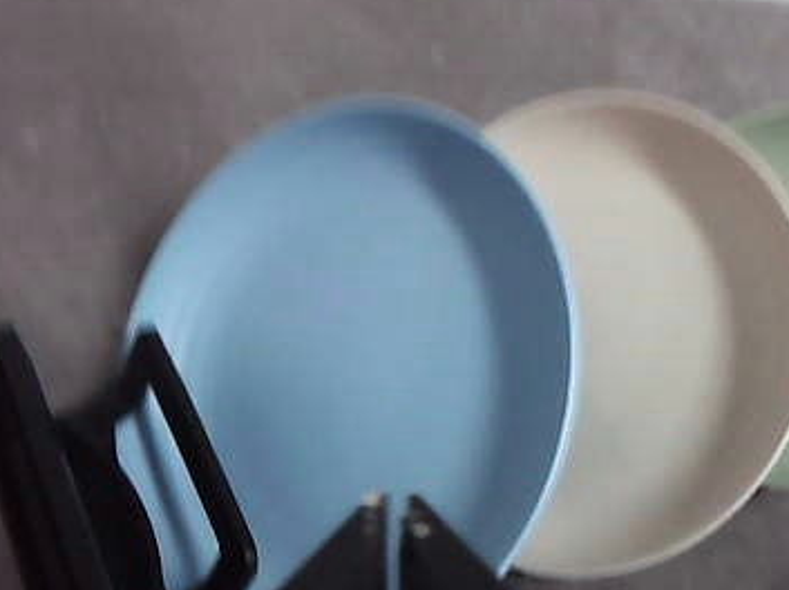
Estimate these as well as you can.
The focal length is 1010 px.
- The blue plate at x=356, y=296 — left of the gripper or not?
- yes
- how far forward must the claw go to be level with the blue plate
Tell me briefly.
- Around 25 cm to go.
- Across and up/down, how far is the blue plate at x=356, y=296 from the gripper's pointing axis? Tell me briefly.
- Go 1 cm to the left and 5 cm down.
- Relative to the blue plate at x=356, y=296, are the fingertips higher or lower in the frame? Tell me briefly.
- The fingertips are lower in the frame.
